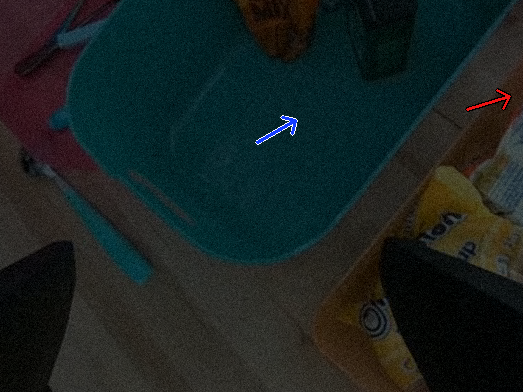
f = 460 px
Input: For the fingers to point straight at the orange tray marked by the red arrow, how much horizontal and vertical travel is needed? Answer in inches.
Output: right by 6.9, up by 0.5
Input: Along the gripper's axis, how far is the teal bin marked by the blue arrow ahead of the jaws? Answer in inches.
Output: 10.0
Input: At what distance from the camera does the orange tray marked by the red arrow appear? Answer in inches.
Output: 10.5
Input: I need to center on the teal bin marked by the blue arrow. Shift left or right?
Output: right
